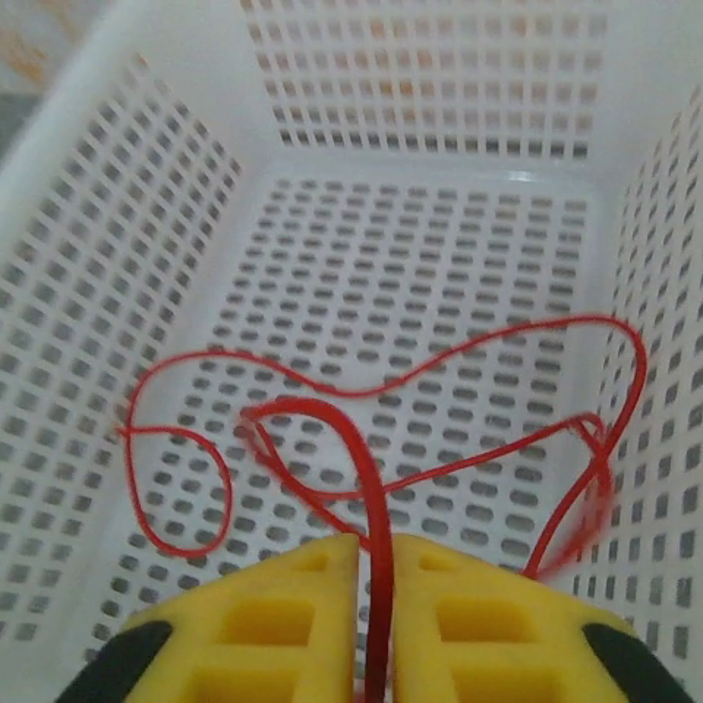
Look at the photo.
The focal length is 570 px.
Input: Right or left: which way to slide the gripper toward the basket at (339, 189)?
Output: Pretty sure it's left.
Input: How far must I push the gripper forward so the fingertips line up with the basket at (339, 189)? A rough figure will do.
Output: About 25 centimetres along the axis.
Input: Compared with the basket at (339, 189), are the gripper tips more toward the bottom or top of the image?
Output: The gripper tips are nearer the bottom of the image than the basket at (339, 189).
